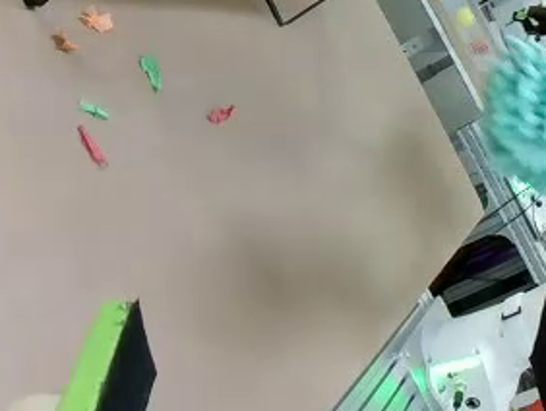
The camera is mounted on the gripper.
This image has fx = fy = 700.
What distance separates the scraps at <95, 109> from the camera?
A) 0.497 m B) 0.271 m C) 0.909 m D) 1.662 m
A
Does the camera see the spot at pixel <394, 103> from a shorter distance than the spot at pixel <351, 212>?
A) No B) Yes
A
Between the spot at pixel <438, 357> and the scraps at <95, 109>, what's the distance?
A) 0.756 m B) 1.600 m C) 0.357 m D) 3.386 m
A
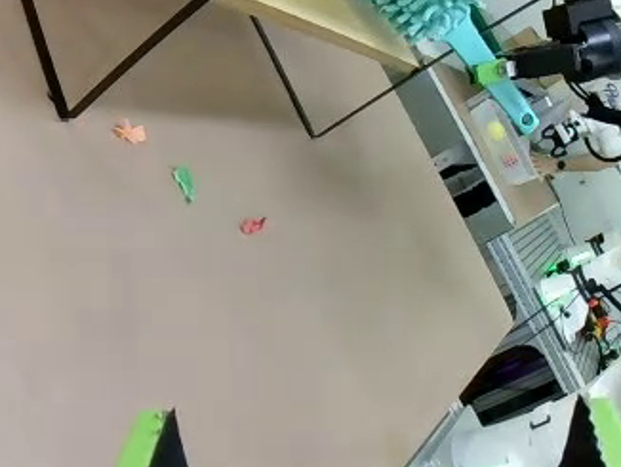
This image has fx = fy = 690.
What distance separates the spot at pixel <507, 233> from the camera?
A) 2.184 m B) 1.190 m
A
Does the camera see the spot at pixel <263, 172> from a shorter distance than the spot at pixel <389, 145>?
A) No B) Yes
B
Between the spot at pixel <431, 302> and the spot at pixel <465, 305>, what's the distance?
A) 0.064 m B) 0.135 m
B
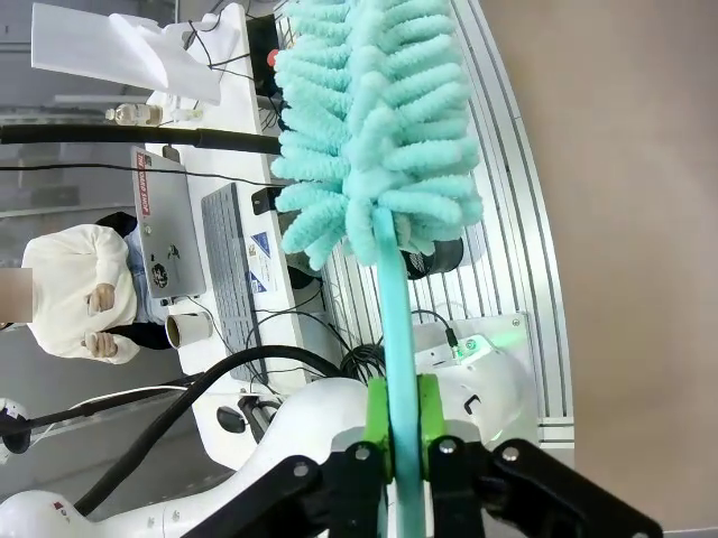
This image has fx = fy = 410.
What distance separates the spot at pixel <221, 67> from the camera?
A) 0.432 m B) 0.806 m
B
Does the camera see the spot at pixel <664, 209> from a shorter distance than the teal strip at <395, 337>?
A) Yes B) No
B
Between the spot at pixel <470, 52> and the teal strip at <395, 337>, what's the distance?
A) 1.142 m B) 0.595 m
B
